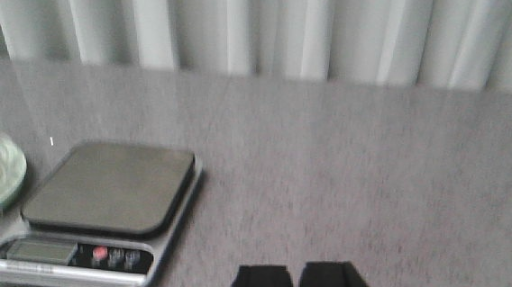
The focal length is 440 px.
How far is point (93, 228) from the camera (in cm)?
40.6
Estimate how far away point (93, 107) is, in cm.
65.6
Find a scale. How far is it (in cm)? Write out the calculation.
Pixel: (95, 229)
Endpoints: (21, 208), (178, 226)
Apparent size = √((178 − 21)² + (226 − 208)²) = 158 px
Physical size ≈ 14.4 cm
Distance from the camera = focal length × physical size / apparent size = 440 × 14.4 / 158 = 40.1 cm
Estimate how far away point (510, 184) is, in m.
0.551
